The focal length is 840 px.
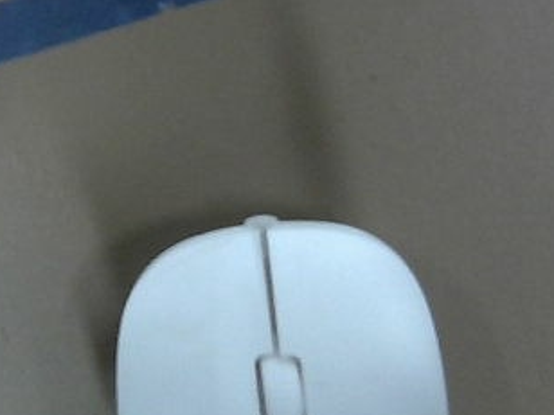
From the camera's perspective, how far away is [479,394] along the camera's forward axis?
0.559ft

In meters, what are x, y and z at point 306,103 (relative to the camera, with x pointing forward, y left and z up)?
(0.148, -0.005, 0.019)

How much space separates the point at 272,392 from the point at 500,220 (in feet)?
0.175

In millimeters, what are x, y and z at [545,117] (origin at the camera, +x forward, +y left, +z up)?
(153, -48, 16)

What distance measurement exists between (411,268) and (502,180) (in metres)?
0.023

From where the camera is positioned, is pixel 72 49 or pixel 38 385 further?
pixel 38 385

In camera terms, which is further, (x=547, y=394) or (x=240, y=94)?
(x=547, y=394)

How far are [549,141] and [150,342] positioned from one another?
0.080 meters

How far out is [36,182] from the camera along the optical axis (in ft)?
0.488

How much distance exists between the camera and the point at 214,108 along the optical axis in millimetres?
147

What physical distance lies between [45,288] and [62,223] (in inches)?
0.53

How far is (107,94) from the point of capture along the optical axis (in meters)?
0.145

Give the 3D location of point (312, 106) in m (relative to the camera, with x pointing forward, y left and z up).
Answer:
(0.149, -0.006, 0.018)

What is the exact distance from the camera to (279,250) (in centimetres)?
14.2

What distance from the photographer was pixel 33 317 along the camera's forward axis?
0.157 meters

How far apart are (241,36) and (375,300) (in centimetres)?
5.0

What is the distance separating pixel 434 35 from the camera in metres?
0.147

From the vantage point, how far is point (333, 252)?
142 mm

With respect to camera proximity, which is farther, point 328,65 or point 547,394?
point 547,394

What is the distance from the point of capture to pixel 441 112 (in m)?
0.151

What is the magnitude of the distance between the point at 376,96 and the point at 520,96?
0.084 feet
